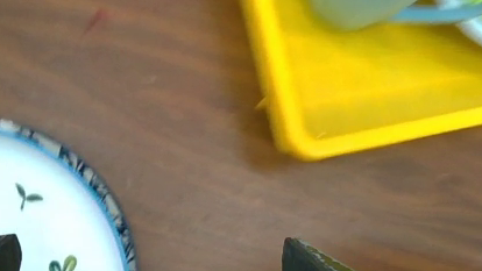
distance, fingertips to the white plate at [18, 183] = 155 millimetres
